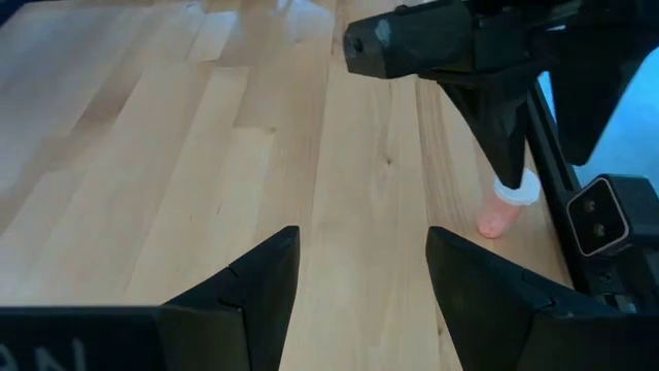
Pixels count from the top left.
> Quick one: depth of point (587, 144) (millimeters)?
Around 176 millimetres.
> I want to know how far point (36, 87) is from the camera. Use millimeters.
Around 418 millimetres.
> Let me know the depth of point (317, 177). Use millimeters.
Around 301 millimetres.
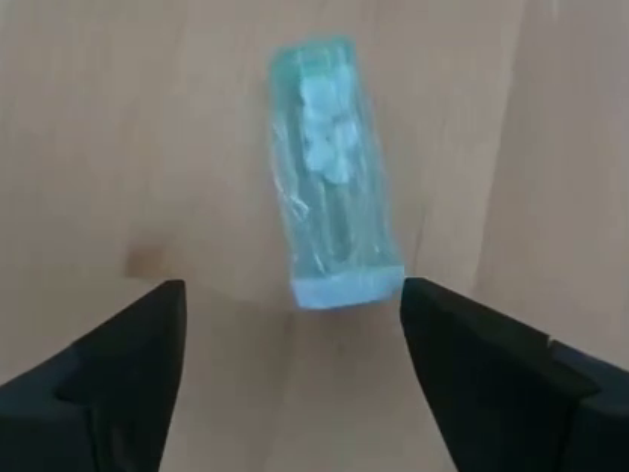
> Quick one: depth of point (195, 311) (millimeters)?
Around 127 millimetres.
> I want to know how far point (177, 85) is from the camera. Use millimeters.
Around 127 millimetres.
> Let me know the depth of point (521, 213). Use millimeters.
Around 144 millimetres.
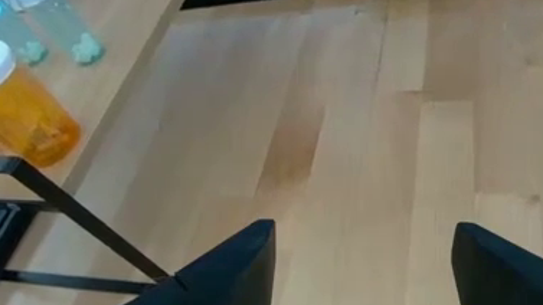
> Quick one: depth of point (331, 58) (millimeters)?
Around 506 millimetres.
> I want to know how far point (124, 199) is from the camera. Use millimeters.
Around 476 millimetres.
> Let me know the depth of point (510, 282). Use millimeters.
Around 73 millimetres.
